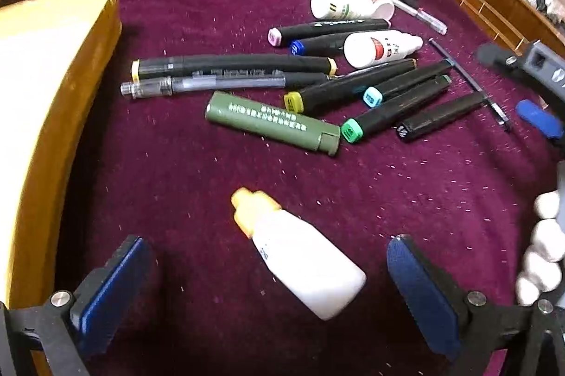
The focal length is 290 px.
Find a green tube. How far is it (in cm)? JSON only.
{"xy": [273, 123], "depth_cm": 16.2}
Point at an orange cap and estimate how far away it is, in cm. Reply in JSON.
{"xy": [254, 211], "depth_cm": 12.4}
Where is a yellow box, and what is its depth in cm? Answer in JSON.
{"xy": [27, 92], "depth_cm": 15.3}
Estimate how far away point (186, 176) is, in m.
0.15
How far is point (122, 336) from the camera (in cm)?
9.7
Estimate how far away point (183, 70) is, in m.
0.18
